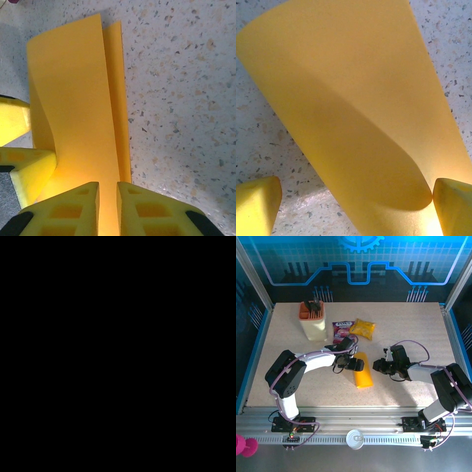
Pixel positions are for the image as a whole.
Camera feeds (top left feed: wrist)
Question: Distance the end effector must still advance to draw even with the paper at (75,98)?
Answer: 7 centimetres.

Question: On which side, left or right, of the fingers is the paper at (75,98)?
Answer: Left.

